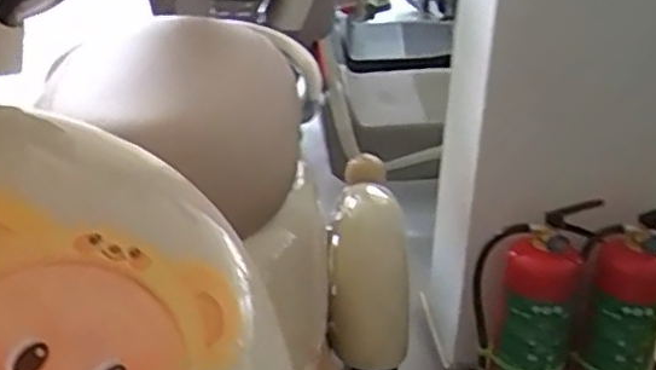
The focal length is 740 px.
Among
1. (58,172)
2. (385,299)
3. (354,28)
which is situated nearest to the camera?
(58,172)

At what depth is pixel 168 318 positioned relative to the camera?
11.77 inches

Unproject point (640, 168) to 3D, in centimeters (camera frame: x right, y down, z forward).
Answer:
(54.4, -2.9, 126.3)

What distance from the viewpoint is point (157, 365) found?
0.291 m

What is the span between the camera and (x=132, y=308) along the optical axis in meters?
0.295

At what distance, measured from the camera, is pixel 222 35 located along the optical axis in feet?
3.844

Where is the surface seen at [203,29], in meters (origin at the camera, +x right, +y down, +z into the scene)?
(-0.195, -0.244, 1.193)

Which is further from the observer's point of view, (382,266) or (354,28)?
(354,28)

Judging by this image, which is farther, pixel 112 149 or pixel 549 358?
pixel 549 358

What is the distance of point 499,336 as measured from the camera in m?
1.212

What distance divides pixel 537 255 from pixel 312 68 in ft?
1.496

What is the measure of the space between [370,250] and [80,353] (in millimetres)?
1071

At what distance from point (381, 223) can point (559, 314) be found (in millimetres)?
331

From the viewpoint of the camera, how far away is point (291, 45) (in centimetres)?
115.8

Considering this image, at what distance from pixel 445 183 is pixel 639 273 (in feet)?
2.874

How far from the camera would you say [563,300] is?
1.177 m

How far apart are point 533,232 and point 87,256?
97.3 cm

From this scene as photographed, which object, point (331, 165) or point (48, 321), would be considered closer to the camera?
point (48, 321)

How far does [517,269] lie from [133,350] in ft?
3.122

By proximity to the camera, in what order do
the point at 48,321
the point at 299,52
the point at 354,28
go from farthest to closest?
the point at 354,28 → the point at 299,52 → the point at 48,321

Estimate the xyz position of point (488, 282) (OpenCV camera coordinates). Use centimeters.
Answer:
(26.6, 16.1, 121.2)

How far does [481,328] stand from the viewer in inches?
48.65

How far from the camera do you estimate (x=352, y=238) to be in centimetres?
136.9
